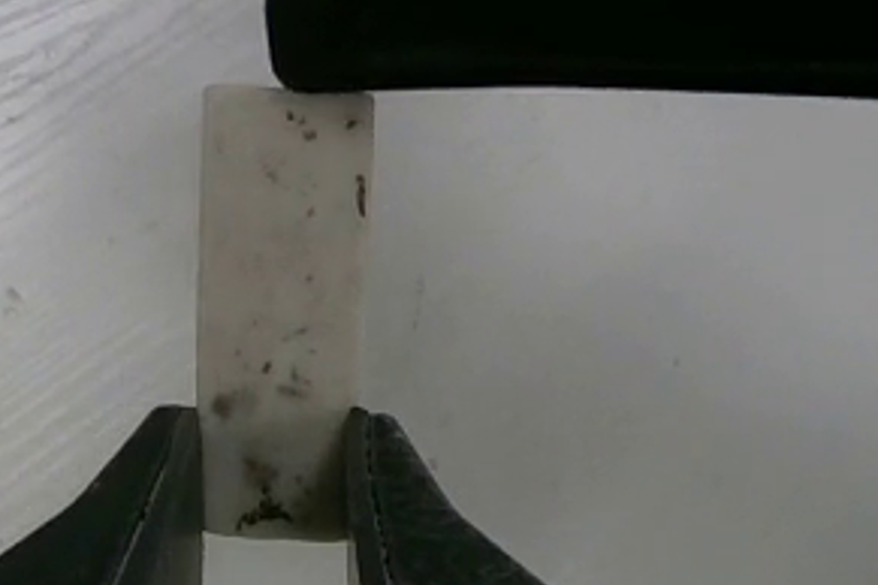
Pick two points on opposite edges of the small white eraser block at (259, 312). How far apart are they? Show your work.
True span: about 1.9 cm
Edge pixels: (199, 309), (361, 319)
Span in pixels = sqrt((361 - 199)^2 + (319 - 309)^2) = 162 px
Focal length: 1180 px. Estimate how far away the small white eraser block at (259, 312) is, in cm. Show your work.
Distance = focal length * true span / span in pixels = 1180 * 1.9 / 162 = 13.8 cm
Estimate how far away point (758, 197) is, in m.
0.338
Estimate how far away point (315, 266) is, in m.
0.141
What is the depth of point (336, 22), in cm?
13.3
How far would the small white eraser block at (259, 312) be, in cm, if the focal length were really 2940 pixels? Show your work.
Distance = focal length * true span / span in pixels = 2940 * 1.9 / 162 = 34.5 cm
